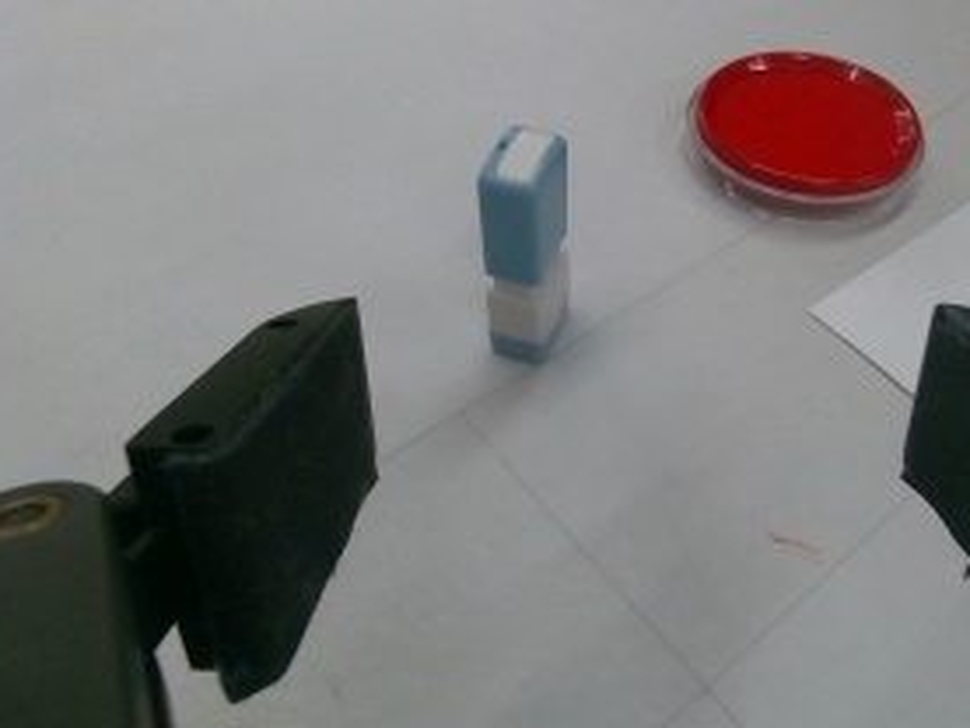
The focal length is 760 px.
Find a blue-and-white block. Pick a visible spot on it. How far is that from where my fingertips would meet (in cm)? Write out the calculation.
Where the fingertips would meet: at (625, 387), depth ≈ 10.8 cm
Blue-and-white block: at (523, 176), depth ≈ 16.5 cm
Ahead = object depth − fingertip depth = 16.5 − 10.8 = 5.7 cm
Right of the fingertips ≈ -2.0 cm
Down from the fingertips ≈ -4.8 cm
Total distance = √(ahead² + right² + down²) = √(5.7² + (-2.0)² + (-4.8)²) = 7.7 cm
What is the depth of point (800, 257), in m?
0.237
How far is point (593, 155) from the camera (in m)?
0.262
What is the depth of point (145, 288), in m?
0.220
